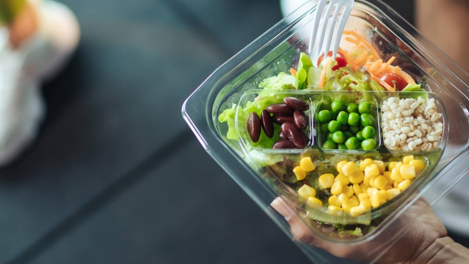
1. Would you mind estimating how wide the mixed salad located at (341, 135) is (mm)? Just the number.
149
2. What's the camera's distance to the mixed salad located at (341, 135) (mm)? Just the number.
501
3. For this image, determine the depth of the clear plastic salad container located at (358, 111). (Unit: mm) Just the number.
510
